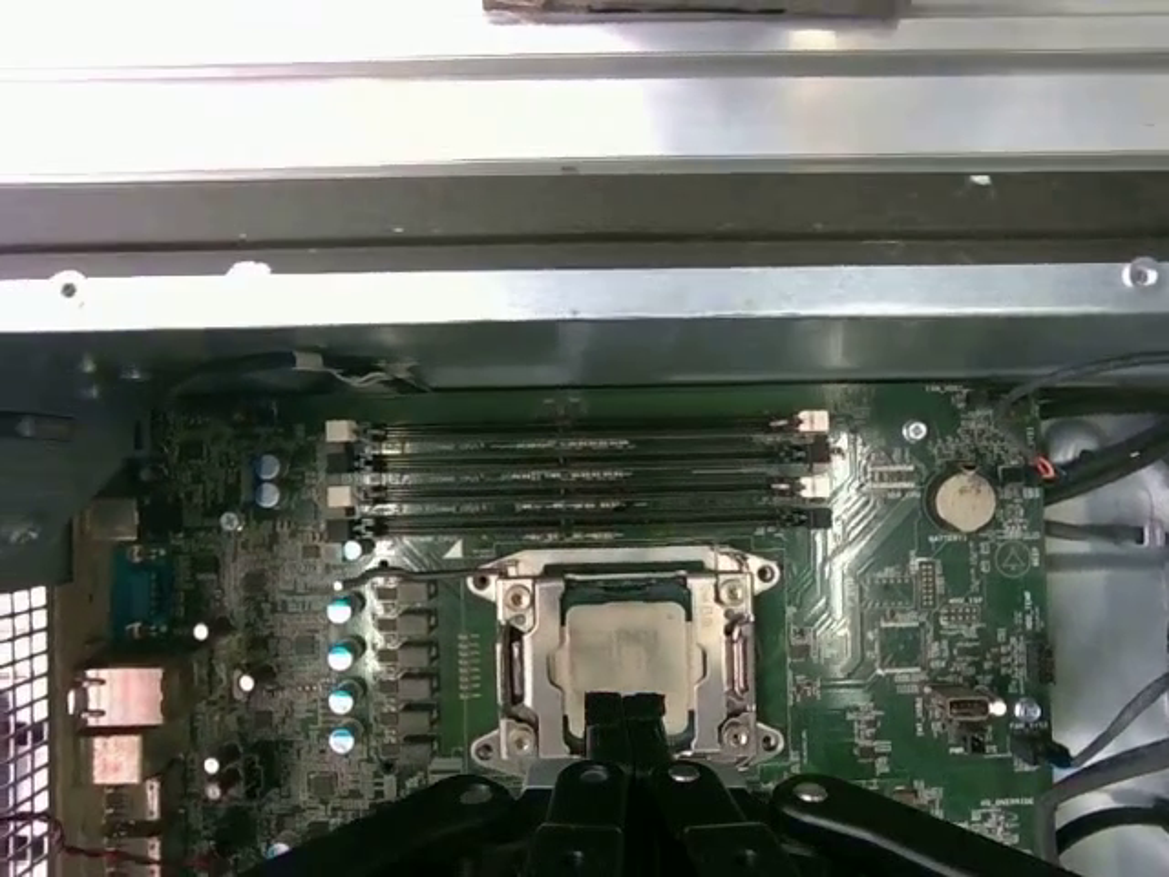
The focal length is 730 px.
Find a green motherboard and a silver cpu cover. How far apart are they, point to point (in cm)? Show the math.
Green motherboard: pixel (890, 501), depth: about 24.2 cm
Silver cpu cover: pixel (594, 620), depth: about 23.1 cm
Offset across the image: about 10.6 cm
Depth offset = 24.2 - 23.1 = 1.1 cm
Total distance = sqrt(offset across the image^2 + depth offset^2) = sqrt(10.6^2 + 1.1^2) = 10.7 cm
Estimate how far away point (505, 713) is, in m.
0.232
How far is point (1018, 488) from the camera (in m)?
0.243
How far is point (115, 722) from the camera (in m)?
0.207
